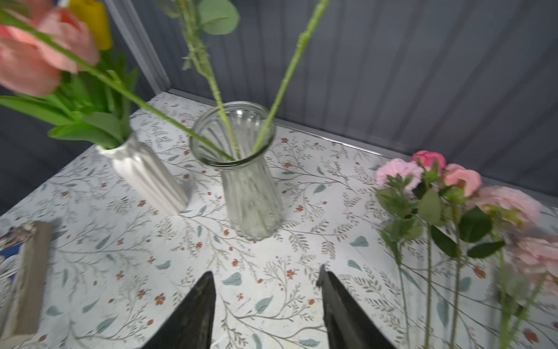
The side offset from the fingertips to the white ribbed vase at pixel (x=136, y=163) works out to 20.1 cm to the left.
Distance from the claw tips to the ruffled pale pink bloom at pixel (x=398, y=166) is estimated at 36.9 cm.
The gripper's remaining advance to be level with the white ribbed vase at pixel (x=136, y=163) is 20.1 cm.
